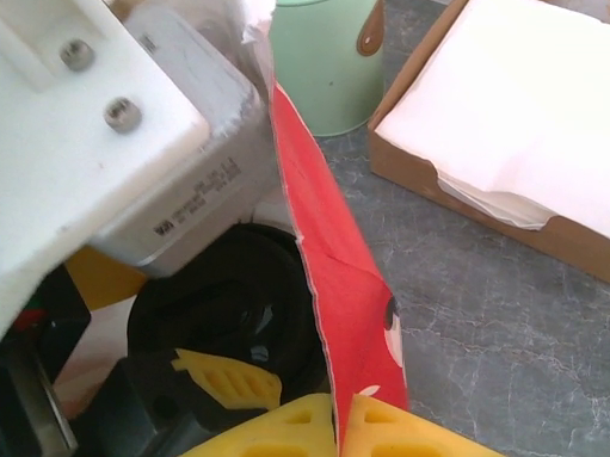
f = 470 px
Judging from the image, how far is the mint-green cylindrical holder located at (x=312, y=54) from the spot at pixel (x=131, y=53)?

0.270 meters.

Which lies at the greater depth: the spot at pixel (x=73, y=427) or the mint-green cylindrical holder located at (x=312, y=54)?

The mint-green cylindrical holder located at (x=312, y=54).

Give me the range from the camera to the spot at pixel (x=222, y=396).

0.126 meters.

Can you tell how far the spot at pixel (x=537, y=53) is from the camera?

0.368 meters.

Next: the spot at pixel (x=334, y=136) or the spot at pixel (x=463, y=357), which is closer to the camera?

The spot at pixel (x=463, y=357).

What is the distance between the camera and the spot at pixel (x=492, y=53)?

0.375 meters.

